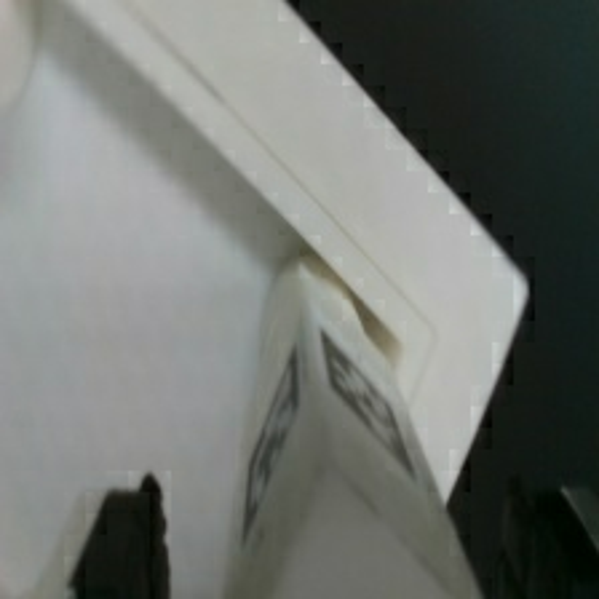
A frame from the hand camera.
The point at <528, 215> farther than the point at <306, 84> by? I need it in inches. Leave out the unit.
1.5
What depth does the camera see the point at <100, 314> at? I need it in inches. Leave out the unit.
5.5
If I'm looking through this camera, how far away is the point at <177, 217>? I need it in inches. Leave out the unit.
5.4
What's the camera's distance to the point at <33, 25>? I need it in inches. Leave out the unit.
4.9
